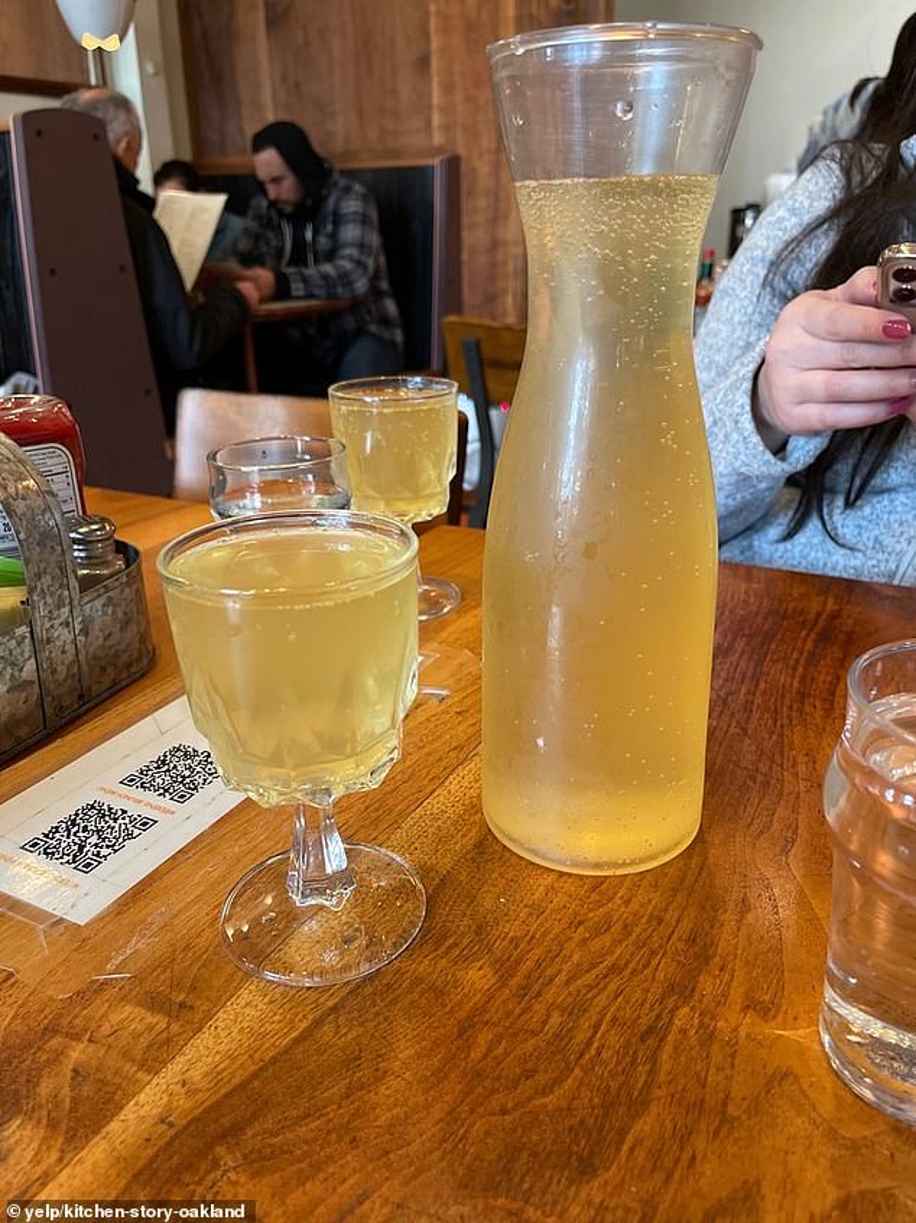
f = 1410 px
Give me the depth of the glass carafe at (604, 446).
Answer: I'd estimate 45.5 centimetres.
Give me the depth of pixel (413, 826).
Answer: I'd estimate 49.8 centimetres.
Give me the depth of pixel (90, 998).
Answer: I'd estimate 43.5 centimetres.
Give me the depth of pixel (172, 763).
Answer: I'd estimate 53.2 centimetres.
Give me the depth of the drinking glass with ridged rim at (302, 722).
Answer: I'd estimate 43.6 centimetres.
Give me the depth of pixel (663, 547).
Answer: I'd estimate 45.7 centimetres.
